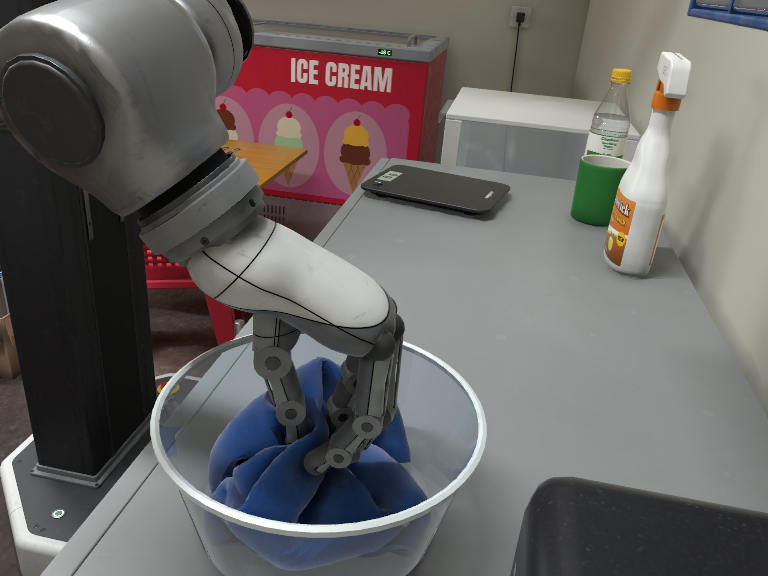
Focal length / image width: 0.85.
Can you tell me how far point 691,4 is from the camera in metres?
0.493

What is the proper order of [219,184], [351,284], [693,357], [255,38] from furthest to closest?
[255,38] → [693,357] → [351,284] → [219,184]

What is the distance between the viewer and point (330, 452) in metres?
0.375

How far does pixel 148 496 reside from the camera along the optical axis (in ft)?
1.463

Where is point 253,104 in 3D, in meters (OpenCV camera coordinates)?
(-0.507, -0.712, 2.544)

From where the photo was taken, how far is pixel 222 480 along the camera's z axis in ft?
1.412

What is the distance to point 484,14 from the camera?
9.487 feet

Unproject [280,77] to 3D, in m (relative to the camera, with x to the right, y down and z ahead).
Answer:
(-0.392, -0.797, 2.480)

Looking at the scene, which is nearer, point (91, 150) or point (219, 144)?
point (91, 150)

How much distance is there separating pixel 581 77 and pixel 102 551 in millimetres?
2675

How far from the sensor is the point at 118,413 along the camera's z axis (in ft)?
4.033

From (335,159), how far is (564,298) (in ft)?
6.265

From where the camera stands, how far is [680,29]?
1.174 meters

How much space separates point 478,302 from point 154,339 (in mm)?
1633

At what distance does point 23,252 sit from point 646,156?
90.6cm

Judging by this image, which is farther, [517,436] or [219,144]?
[517,436]

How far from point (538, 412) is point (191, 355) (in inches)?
65.95

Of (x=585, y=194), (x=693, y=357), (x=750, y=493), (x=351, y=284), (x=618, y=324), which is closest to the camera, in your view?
(x=351, y=284)

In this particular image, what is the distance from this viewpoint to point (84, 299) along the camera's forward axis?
1.068 meters

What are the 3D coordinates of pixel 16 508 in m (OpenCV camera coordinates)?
(-0.632, 0.379, 1.127)

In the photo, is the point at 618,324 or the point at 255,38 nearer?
the point at 618,324

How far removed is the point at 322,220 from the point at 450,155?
1.360 metres

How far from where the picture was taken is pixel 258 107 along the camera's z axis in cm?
254.5
